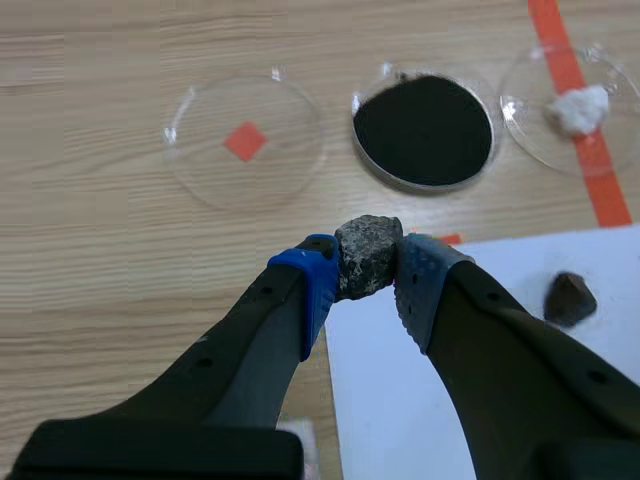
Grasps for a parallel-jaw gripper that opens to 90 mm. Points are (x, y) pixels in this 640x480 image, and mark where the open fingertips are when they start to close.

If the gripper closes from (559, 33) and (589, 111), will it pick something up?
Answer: No

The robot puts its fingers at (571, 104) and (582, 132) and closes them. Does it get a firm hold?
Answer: No

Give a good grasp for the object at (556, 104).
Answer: [[561, 85], [592, 152]]

